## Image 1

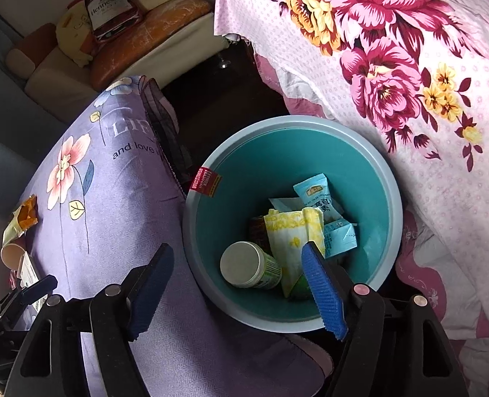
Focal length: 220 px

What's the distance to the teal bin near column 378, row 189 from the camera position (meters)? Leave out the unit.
0.207

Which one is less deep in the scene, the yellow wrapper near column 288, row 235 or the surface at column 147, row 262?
surface at column 147, row 262

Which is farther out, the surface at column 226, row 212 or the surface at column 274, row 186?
surface at column 274, row 186

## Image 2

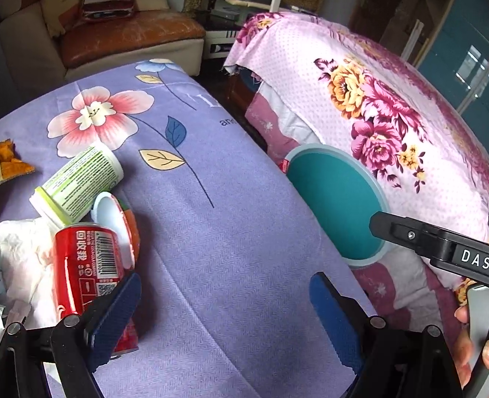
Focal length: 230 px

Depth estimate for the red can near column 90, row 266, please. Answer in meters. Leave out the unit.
0.121

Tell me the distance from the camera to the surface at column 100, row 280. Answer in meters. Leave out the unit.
0.123

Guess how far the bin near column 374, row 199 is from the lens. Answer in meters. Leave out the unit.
0.400

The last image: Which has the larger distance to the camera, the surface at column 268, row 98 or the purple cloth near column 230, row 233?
surface at column 268, row 98

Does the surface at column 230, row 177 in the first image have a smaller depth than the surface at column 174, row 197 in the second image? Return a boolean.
False

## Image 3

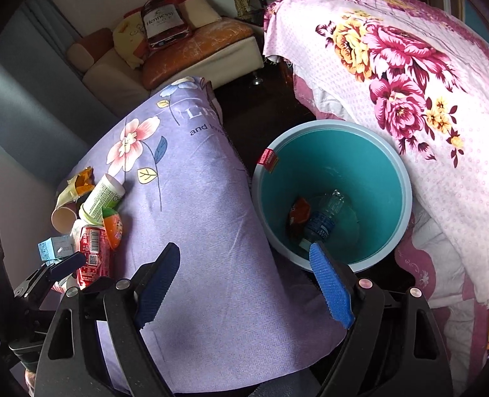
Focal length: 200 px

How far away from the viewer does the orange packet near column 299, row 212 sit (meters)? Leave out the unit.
0.389

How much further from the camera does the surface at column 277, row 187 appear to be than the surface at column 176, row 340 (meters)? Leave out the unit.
0.169

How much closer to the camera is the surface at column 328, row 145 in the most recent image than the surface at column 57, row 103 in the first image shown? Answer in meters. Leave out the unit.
0.327

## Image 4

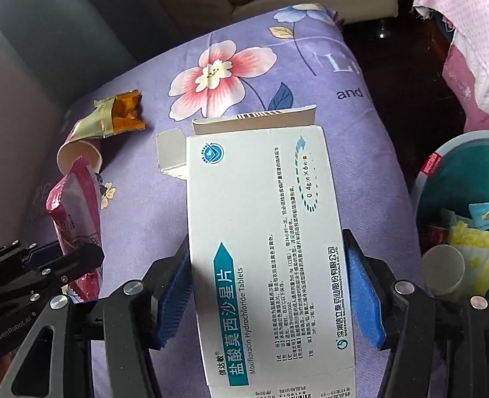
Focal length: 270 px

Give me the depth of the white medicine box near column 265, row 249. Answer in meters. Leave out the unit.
0.098

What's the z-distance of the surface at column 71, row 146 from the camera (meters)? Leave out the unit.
0.316

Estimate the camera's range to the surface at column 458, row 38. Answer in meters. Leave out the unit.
0.354

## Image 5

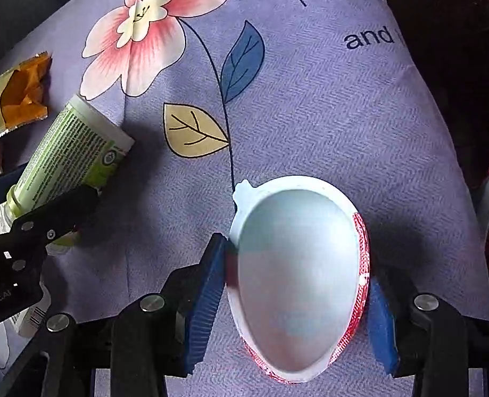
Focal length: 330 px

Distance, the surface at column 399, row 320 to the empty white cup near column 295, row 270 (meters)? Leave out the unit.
0.045

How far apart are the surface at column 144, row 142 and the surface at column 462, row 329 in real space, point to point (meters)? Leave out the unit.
0.187

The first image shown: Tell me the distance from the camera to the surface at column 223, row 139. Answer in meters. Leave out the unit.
0.882

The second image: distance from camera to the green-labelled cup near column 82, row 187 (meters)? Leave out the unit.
0.158

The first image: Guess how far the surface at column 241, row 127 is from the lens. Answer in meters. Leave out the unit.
0.876

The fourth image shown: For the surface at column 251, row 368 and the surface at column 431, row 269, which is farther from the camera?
surface at column 431, row 269

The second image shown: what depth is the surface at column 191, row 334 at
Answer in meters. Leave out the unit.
0.157

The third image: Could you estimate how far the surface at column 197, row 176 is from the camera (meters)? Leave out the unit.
0.249

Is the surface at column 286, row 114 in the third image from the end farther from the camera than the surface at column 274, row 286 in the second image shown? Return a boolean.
True

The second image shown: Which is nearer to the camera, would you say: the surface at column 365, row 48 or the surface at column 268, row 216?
surface at column 268, row 216

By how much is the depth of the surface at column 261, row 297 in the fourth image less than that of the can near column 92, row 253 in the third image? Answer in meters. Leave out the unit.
0.112

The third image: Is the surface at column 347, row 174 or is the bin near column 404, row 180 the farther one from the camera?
surface at column 347, row 174

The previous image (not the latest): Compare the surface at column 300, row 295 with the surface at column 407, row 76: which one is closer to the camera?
surface at column 300, row 295

